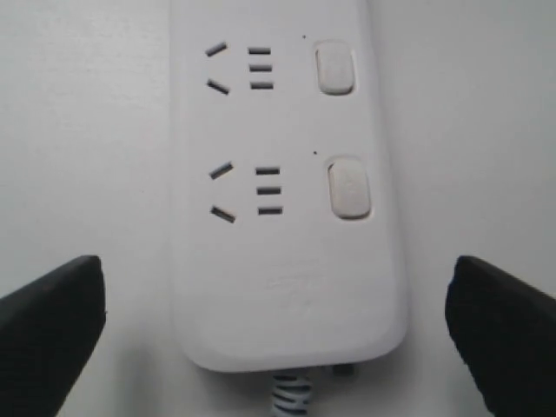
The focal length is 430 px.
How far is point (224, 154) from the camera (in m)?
0.135
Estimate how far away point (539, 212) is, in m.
0.171
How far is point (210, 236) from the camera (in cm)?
12.6
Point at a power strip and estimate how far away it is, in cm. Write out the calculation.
Location: (288, 280)
Edge pixels: (172, 186), (390, 183)
Size in pixels = sqrt((390 - 172)**2 + (186 - 183)**2) = 218 px
Real size ~ 6.9 cm
Depth = focal length * real size / size in pixels = 430 * 6.9 / 218 = 13.6 cm
